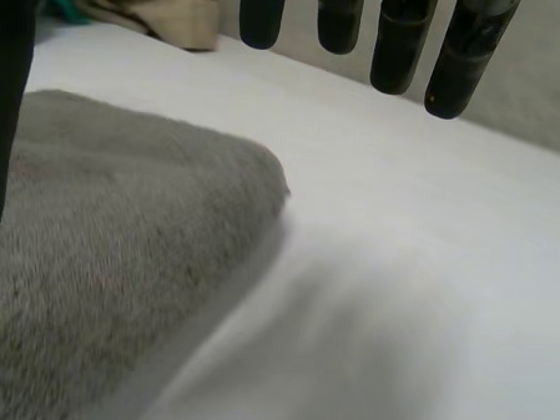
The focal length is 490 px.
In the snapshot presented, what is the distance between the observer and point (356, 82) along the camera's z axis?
70.5 centimetres

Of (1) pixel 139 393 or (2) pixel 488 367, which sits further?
(2) pixel 488 367

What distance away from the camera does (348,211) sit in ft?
1.12

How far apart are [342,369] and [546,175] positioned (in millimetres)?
407

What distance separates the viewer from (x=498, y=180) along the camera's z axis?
47.1cm

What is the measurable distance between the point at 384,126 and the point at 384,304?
31.6 centimetres

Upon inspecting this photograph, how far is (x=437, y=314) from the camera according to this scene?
0.26 m

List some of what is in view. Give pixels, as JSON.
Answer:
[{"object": "grey towel", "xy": [60, 307]}]

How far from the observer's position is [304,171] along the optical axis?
1.254 ft

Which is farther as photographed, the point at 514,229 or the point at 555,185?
the point at 555,185

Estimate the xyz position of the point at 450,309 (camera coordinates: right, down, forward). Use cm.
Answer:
(9.1, 5.4, 26.9)

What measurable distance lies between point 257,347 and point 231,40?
0.67 meters

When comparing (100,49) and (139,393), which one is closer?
(139,393)

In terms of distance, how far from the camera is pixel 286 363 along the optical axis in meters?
0.21

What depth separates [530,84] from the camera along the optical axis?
0.61 meters

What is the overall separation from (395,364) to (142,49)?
0.52m

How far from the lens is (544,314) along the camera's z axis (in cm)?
28.5

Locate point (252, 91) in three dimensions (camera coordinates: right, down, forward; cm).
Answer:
(-3.1, -13.1, 54.7)
